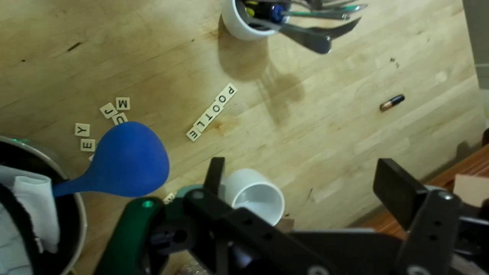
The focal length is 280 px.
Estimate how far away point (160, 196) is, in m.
0.47
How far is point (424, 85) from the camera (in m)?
0.57
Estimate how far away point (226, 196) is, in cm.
43.5
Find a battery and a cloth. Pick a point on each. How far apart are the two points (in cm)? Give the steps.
Battery: at (393, 102), depth: about 54.9 cm
Cloth: at (11, 245), depth: about 30.6 cm
Offset across the image: about 57.4 cm
Depth offset = 54.9 - 30.6 = 24.3 cm
Total distance = sqrt(offset across the image^2 + depth offset^2) = sqrt(57.4^2 + 24.3^2) = 62.3 cm
